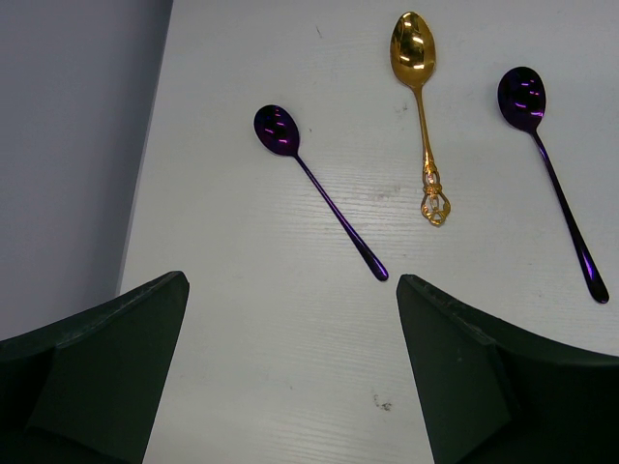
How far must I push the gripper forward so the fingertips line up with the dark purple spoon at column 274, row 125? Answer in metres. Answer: 0.240 meters ahead.
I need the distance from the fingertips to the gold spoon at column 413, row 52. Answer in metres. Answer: The gold spoon at column 413, row 52 is 0.297 meters away.
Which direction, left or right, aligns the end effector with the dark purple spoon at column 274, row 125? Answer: Pretty sure it's left.
